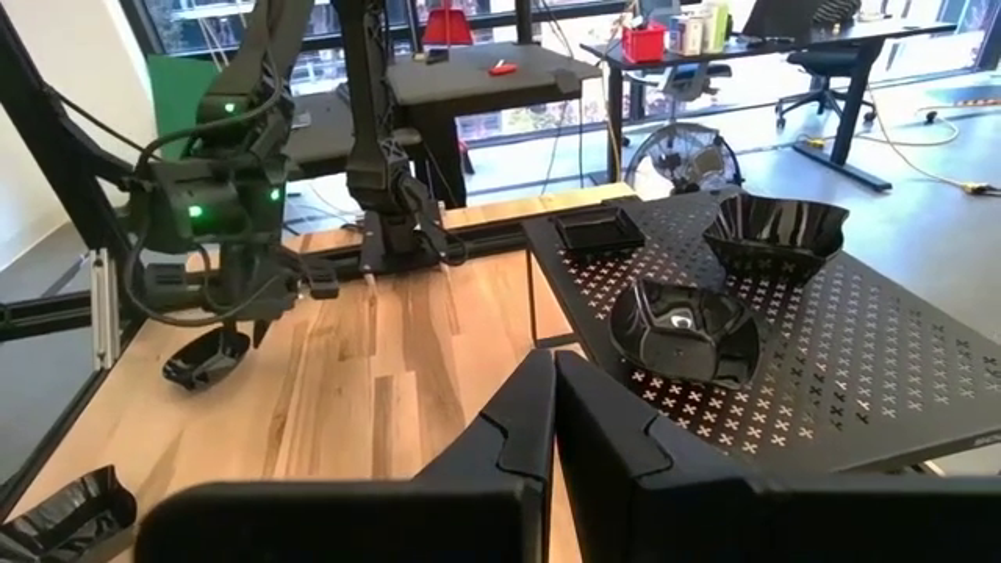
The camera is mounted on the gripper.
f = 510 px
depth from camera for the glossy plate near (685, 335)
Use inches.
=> about 11.8 in
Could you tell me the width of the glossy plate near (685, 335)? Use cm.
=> about 8.7 cm
